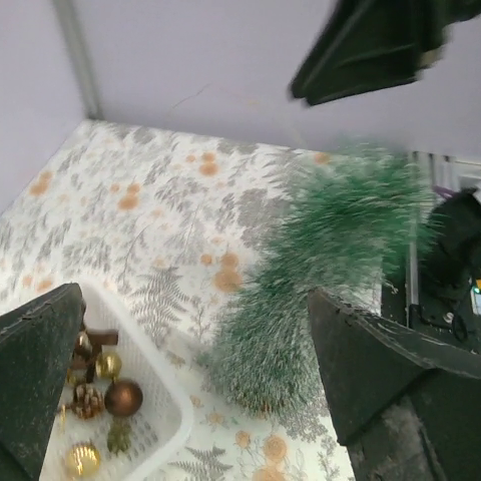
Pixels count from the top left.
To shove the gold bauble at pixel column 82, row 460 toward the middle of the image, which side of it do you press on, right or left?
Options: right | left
left
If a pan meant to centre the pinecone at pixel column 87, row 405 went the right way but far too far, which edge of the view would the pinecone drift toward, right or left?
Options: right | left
right
